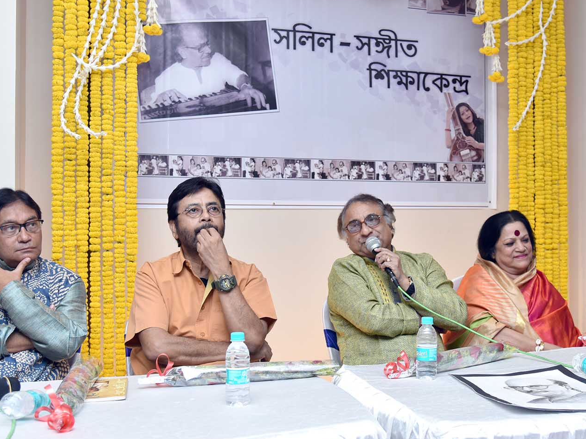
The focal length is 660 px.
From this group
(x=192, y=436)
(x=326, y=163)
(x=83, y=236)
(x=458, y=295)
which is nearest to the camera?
(x=192, y=436)

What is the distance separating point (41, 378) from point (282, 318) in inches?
74.6

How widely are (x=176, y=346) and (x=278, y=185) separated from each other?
167cm

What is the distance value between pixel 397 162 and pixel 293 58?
0.92 metres

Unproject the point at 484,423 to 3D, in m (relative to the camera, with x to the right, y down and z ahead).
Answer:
(0.43, 0.46, 1.47)

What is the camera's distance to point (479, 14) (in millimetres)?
3979

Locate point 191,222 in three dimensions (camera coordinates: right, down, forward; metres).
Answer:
(-0.40, 0.01, 2.67)

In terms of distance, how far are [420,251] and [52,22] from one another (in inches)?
101

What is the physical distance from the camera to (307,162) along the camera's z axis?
3976 mm

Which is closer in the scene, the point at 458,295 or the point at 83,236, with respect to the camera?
the point at 458,295

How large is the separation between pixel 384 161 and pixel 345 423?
280 cm

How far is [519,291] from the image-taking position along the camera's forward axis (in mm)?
2945

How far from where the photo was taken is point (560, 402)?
5.27 ft

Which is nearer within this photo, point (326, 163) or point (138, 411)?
point (138, 411)

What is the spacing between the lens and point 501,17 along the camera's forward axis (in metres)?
4.24

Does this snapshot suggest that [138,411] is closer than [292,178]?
Yes

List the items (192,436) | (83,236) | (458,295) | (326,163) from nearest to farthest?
(192,436), (458,295), (83,236), (326,163)

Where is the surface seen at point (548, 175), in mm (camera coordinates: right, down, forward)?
(1586, -273, 3988)

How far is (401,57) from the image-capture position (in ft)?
13.6

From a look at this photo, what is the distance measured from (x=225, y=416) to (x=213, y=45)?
2.70 meters

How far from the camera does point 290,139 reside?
12.9 feet

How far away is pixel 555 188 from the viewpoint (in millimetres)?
4025

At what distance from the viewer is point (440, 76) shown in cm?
422
